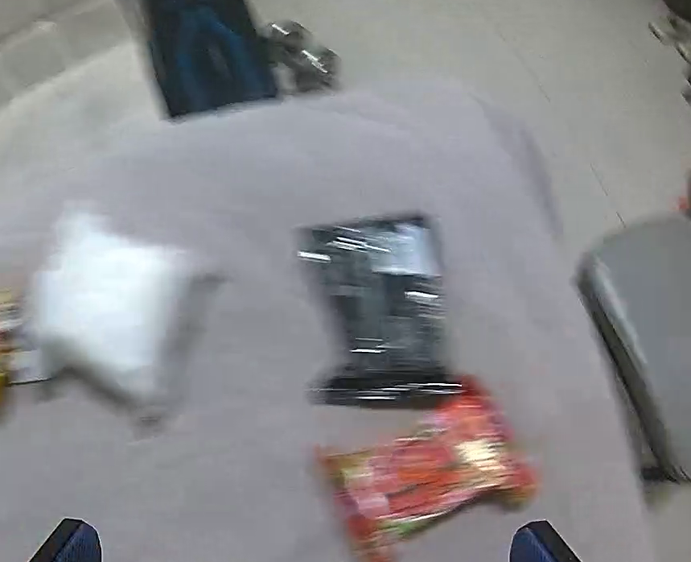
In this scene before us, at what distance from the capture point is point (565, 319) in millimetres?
322

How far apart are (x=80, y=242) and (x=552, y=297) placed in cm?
32.0

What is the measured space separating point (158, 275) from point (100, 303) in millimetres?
38

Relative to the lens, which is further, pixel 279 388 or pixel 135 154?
pixel 135 154

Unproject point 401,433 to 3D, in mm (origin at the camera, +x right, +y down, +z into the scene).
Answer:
(35, 91, 289)

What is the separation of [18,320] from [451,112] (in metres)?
0.366

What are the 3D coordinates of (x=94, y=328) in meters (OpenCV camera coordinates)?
(-0.145, 0.023, 0.261)

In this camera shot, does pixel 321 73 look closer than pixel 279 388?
No

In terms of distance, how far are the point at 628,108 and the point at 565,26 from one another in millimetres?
405

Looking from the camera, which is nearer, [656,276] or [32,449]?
[32,449]

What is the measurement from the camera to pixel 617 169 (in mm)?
1304

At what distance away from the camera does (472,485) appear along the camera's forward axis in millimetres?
256

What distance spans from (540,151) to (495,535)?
49.05 inches

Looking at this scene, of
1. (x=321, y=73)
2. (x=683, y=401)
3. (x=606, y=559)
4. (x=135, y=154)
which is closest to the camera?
(x=606, y=559)

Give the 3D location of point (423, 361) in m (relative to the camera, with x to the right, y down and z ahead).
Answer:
(0.048, 0.048, 0.296)

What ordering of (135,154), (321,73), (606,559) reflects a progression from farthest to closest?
(321,73) > (135,154) > (606,559)

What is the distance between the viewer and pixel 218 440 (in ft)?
0.932

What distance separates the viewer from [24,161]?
731 mm

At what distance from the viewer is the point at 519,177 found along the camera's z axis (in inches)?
14.36

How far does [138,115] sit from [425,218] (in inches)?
24.45

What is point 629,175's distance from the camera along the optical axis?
1.300 m

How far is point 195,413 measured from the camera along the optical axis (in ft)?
0.948

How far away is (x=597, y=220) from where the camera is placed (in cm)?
122.7
